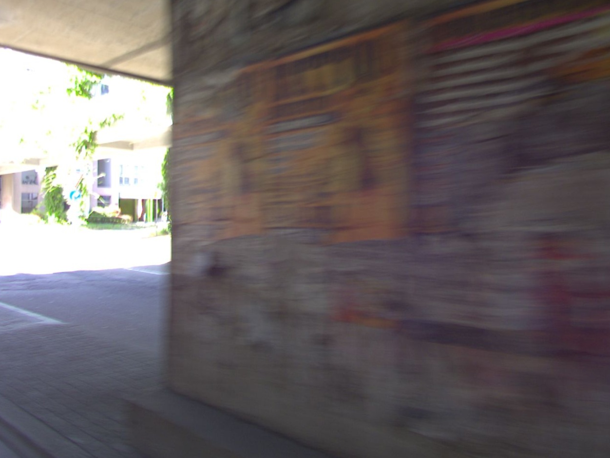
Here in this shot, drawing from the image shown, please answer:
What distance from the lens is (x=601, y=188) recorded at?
1.61m

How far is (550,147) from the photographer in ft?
5.49

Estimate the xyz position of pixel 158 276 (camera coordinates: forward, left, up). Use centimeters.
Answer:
(1169, 361, -113)

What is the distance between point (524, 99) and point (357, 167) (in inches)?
25.9

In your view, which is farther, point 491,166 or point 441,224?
point 441,224

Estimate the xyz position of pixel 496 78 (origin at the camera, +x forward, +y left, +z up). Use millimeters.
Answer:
(1779, -675, 520)

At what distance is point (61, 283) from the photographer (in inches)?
399

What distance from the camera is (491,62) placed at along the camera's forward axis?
179 cm

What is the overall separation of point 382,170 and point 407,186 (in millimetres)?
129

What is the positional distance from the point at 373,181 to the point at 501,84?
58 cm

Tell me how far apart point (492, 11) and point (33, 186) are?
153 ft

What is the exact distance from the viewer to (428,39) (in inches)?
74.7

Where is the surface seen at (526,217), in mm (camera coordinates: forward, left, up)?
(1730, -745, 41)

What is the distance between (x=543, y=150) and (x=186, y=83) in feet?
6.34

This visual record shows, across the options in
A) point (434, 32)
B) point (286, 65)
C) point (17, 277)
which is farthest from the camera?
point (17, 277)

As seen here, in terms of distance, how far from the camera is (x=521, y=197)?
5.78ft

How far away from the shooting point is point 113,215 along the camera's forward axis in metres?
46.1

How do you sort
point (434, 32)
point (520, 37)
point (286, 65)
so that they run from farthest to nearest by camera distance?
point (286, 65) > point (434, 32) > point (520, 37)

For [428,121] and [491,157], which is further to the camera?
[428,121]

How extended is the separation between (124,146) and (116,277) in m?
16.4

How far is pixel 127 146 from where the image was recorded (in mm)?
25899

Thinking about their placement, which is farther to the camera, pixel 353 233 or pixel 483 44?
pixel 353 233

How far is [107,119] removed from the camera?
1970 cm
